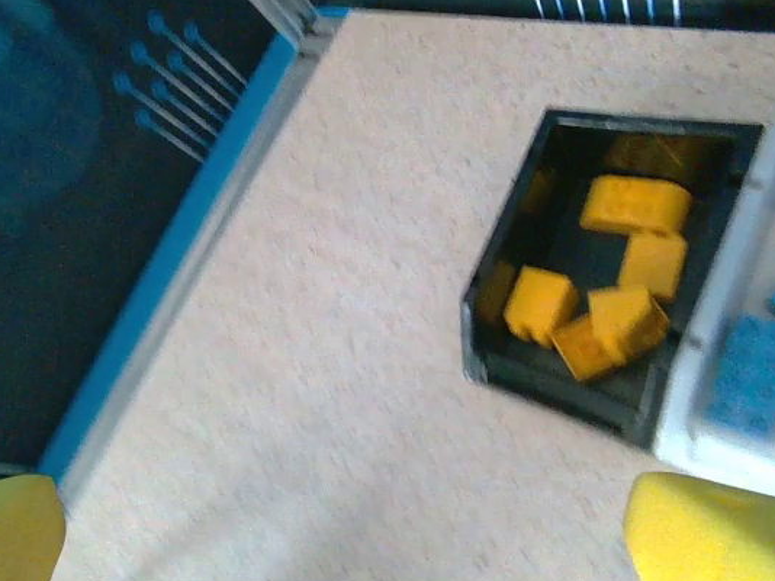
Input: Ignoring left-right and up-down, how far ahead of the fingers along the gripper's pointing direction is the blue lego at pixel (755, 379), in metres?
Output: I'd say 0.186 m.
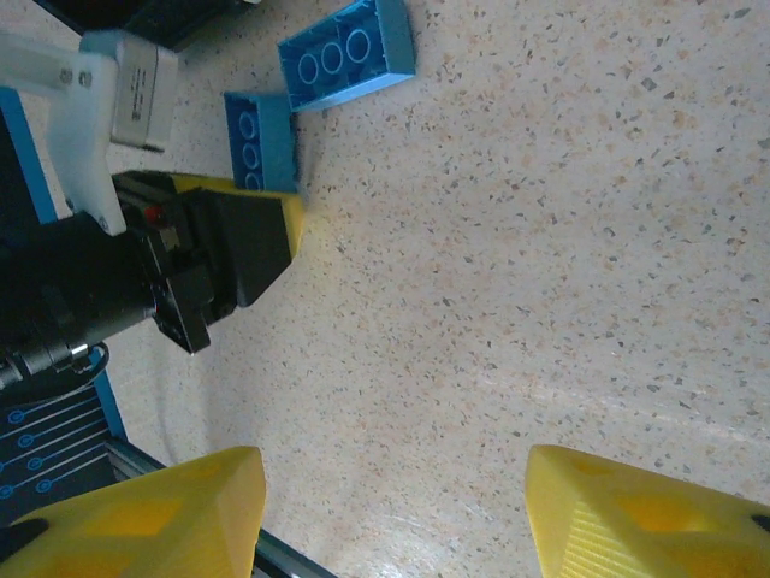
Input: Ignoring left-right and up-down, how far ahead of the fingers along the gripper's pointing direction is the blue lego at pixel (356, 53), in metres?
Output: I'd say 0.159 m.
